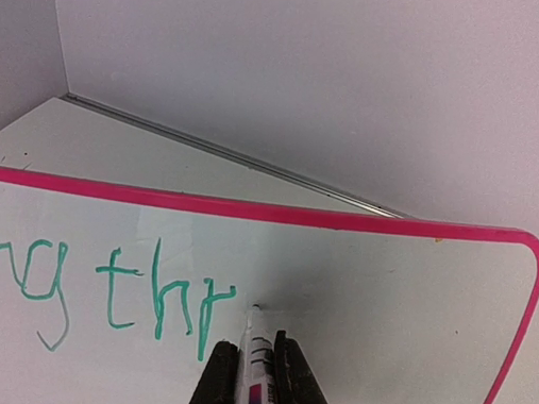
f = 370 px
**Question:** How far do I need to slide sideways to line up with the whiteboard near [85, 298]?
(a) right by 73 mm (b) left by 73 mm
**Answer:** b

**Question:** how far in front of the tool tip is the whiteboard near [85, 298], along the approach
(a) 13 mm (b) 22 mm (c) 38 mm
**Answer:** c

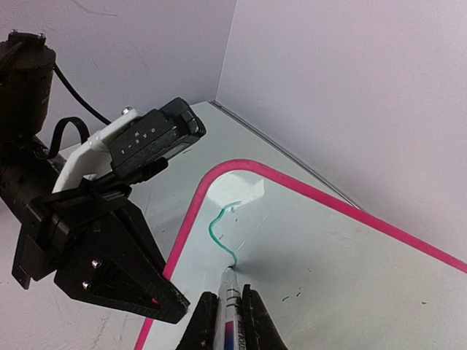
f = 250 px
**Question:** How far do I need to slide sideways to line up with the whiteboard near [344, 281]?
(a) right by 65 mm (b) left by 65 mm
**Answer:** a

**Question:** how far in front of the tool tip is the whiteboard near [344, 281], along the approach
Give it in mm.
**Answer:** 25 mm

